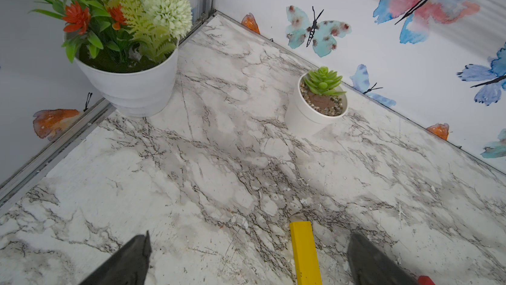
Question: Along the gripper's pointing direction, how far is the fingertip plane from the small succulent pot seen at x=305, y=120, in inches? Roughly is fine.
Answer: Projected onto the approach axis, the distance from the fingertips to the small succulent pot seen at x=305, y=120 comes to 10 in.

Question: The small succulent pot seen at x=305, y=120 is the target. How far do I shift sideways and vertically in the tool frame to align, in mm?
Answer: To line the gripper up with the small succulent pot seen at x=305, y=120 in its own frame, it should move 103 mm to the right and 57 mm down.

